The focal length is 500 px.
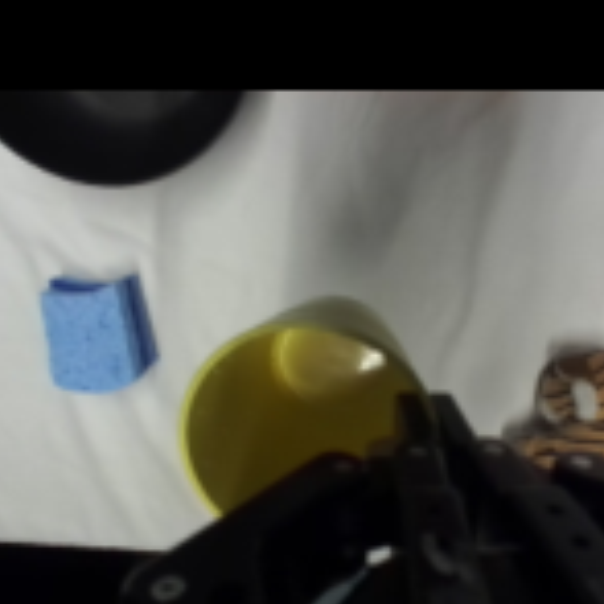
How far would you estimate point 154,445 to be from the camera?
408 millimetres

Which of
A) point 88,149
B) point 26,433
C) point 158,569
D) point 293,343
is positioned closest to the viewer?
point 158,569

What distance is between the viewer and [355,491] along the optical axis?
4.11 inches

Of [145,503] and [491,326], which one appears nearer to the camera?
[491,326]

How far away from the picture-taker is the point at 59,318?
1.131 ft

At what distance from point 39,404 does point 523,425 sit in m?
0.387

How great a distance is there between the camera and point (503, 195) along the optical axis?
34.2cm

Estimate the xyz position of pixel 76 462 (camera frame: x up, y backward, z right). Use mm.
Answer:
(-134, -416, -187)

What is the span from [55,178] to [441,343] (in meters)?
0.295

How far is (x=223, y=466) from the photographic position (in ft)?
0.548

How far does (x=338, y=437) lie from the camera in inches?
7.81

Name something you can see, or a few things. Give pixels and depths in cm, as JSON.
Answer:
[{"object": "yellow cup", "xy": [293, 412], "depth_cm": 20.4}, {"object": "black bowl", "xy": [104, 133], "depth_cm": 34.4}]

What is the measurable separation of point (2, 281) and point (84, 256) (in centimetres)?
6.5

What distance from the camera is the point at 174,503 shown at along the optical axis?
1.378ft

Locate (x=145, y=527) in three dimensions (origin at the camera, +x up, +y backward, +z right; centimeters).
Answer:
(-19.8, -42.8, -13.6)

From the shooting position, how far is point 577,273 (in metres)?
0.349

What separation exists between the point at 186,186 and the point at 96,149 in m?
0.058

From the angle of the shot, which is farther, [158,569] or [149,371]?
[149,371]
